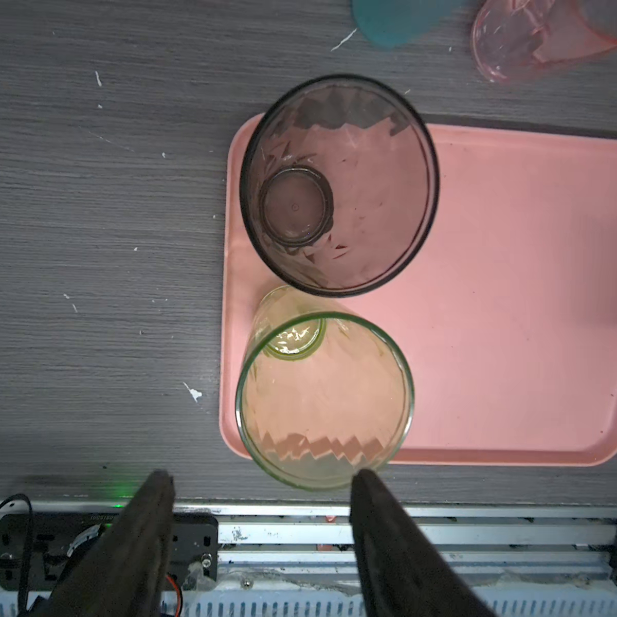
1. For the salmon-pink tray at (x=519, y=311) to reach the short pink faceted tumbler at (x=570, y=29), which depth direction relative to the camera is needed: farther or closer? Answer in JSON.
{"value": "closer"}
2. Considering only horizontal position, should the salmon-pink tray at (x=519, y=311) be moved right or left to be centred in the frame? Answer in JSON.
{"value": "left"}
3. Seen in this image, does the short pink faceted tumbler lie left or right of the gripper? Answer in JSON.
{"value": "right"}
